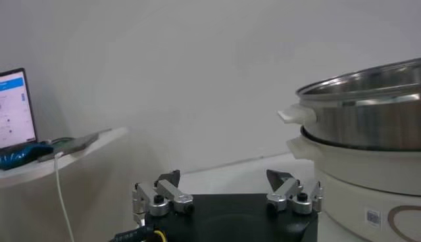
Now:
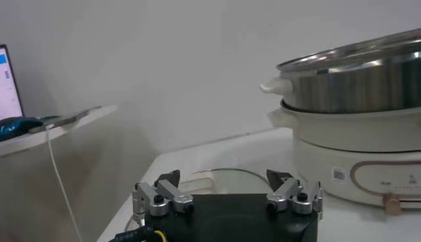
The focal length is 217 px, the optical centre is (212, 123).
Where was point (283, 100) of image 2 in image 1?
[303, 128]
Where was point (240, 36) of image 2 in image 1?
[253, 58]
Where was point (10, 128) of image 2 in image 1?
[19, 155]
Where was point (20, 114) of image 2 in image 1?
[33, 136]
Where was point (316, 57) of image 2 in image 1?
[338, 80]
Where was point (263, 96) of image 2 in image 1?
[278, 119]
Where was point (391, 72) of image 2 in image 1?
out of view
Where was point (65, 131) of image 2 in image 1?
[74, 159]
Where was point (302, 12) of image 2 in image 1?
[317, 33]
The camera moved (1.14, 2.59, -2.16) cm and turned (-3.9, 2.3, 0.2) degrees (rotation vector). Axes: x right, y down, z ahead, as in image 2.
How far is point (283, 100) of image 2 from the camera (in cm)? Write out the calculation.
In image 1: (303, 128)
Lens distortion: small
Without the rotation = (303, 128) rotated by (3.9, -2.3, -0.2) degrees = (293, 113)
Shift in y = 113 − 100 = 13 px
Pixels from centre = 113 − 123 = -10 px
Depth = (focal length × move down − pixels from centre × move ahead) ÷ shift = (217 × 2.59 − (-10) × (-2.16)) ÷ 13 = (562.03 − 21.6) ÷ 13 = 540.43 ÷ 13 = 41.6 cm
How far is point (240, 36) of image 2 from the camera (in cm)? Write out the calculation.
In image 1: (253, 58)
Lens distortion: small
Without the rotation = (253, 58) rotated by (3.9, -2.3, -0.2) degrees = (245, 42)
Shift in y = 42 − 36 = 6 px, too small to triangulate
Depth ≈ 66.1 cm
